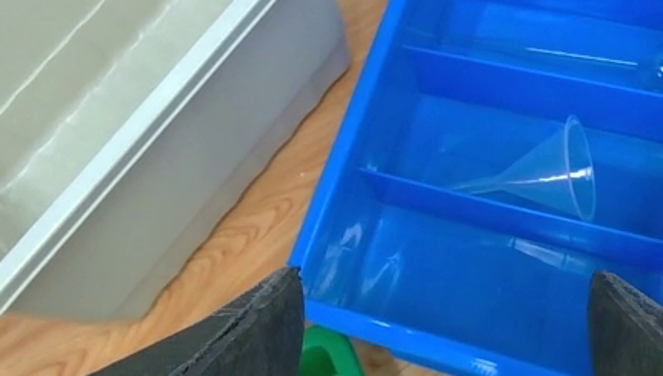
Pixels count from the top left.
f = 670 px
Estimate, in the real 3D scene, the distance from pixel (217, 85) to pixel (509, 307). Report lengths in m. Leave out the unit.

0.21

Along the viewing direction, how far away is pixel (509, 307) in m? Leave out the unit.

0.39

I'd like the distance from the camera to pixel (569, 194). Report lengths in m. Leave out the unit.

0.36

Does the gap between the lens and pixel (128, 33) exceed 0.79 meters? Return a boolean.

false

